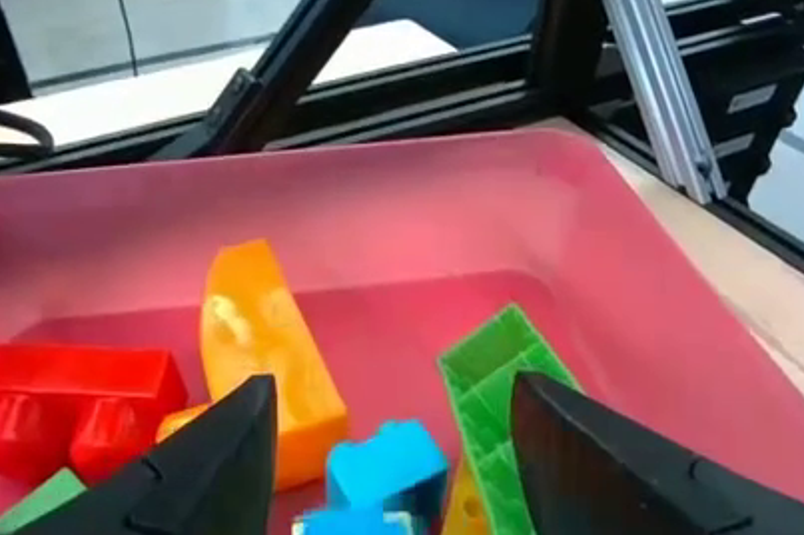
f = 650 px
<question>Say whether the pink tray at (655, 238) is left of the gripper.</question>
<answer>No</answer>
